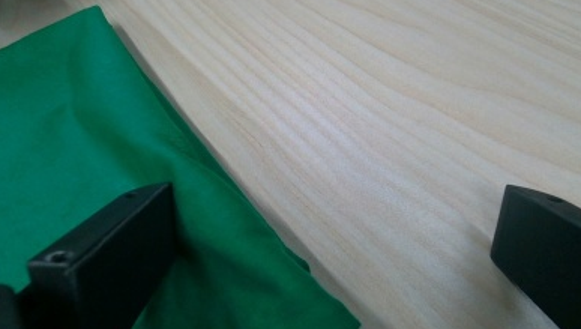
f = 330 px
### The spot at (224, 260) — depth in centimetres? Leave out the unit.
8.4

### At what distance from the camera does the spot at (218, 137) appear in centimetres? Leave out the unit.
12.5

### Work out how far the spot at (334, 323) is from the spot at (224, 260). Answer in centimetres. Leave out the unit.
3.1

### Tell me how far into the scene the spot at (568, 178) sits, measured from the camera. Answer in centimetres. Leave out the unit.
10.2

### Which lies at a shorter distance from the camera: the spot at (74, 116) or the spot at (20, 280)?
spot at (20, 280)

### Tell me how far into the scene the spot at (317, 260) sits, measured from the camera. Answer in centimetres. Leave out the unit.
9.8

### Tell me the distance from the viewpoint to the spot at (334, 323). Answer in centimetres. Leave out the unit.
7.4

